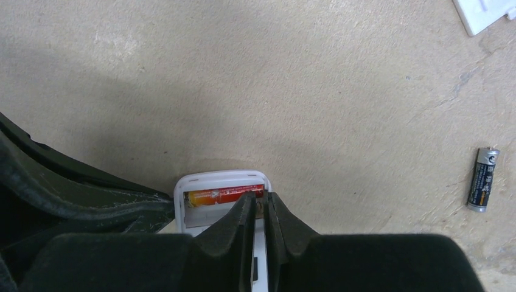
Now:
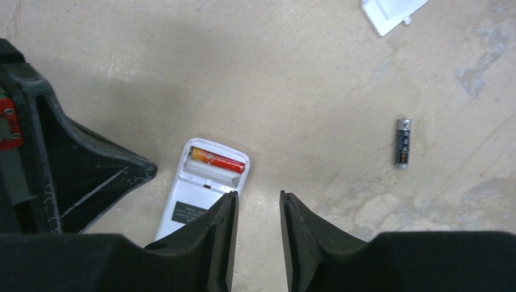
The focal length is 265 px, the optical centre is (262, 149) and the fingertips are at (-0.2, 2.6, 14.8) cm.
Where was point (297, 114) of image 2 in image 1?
[348, 139]
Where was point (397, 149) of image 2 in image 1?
[472, 186]
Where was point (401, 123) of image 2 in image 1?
[484, 154]
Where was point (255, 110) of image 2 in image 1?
[293, 133]
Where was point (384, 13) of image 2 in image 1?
[482, 2]
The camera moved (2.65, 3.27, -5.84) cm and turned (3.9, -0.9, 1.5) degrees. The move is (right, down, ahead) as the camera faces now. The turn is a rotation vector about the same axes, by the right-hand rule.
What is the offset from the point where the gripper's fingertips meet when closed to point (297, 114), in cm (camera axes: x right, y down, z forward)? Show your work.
Match in image 1: (348, 139)
Lens distortion: small
Without the rotation = (348, 139) rotated by (-3.9, 0.9, -1.5) degrees = (353, 155)
Disparity in x = 353 - 297 = 56 px
Pixels from centre = 353 - 262 = 91 px
Depth = (focal length · move right - pixels from centre · move ahead) / disparity = (265 · 2.65 - 91 · (-5.84)) / 56 = (702.25 - (-531.44)) / 56 = 1233.69 / 56 = 22.0 cm
Right of the camera = (x - centre x) · depth / focal length = (297 - 262) · 22.0 / 265 = 2.9 cm
Down from the camera = (y - centre y) · depth / focal length = (114 - 149) · 22.0 / 265 = -2.9 cm
Offset = (right, down, depth) - fingertips = (2.9, -2.9, 22.0) - (-0.2, 2.6, 14.8) = (3.1, -5.5, 7.2) cm
Between the fingers? no
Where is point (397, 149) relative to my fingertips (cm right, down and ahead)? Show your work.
Match in image 1: (472, 186)
Lens distortion: small
Without the rotation = (472, 186) rotated by (-3.9, 0.9, -1.5) degrees = (482, 199)
Disparity in x = 482 - 397 = 85 px
Pixels from centre = 482 - 262 = 220 px
Depth = (focal length · move right - pixels from centre · move ahead) / disparity = (265 · 2.65 - 220 · (-5.84)) / 85 = (702.25 - (-1284.8)) / 85 = 1987.05 / 85 = 23.4 cm
Right of the camera = (x - centre x) · depth / focal length = (397 - 262) · 23.4 / 265 = 11.9 cm
Down from the camera = (y - centre y) · depth / focal length = (149 - 149) · 23.4 / 265 = 0.0 cm
Offset = (right, down, depth) - fingertips = (11.9, 0.0, 23.4) - (-0.2, 2.6, 14.8) = (12.1, -2.6, 8.6) cm
Between the fingers? no
